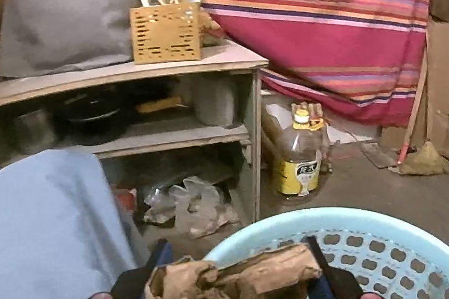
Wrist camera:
Operator: Which way should someone move the light blue perforated basket near (398, 261) so it appears centred left-to-right in the photo, with the camera unchanged?
Robot: left
Operator: Is the oil bottle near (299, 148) thinner than 30 centimeters in width?
Robot: yep
Operator: Answer up or down. In the frame, which way is the oil bottle from the light blue perforated basket near (398, 261)?
Robot: up
Operator: For the light blue perforated basket near (398, 261) to reach the oil bottle, which depth direction relative to the camera is needed: farther or closer?
Robot: farther
Operator: In which direction, left or right, would the oil bottle need to slide to be horizontally centred in this wrist-camera image?
Robot: left
